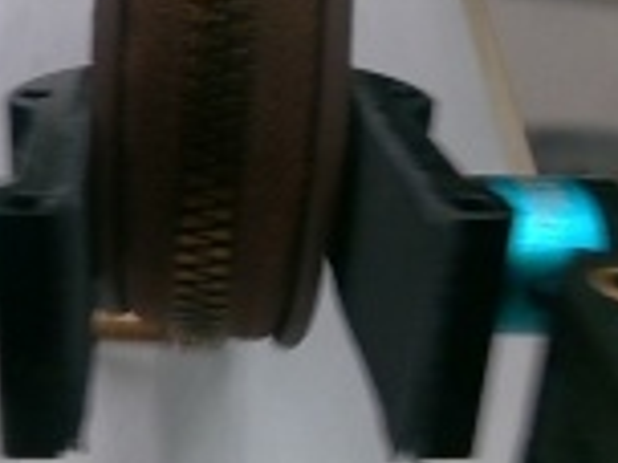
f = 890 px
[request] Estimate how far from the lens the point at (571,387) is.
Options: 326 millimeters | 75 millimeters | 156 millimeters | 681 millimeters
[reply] 75 millimeters
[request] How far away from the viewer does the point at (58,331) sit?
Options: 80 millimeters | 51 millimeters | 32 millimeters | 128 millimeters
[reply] 80 millimeters
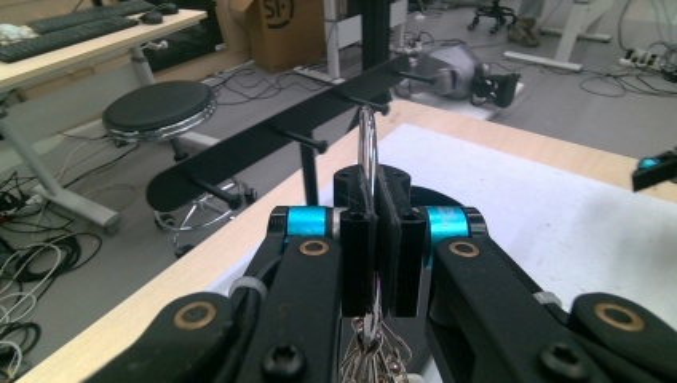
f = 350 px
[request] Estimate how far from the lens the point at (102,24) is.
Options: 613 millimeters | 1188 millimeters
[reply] 1188 millimeters
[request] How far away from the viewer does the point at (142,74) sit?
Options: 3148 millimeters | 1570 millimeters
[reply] 1570 millimeters
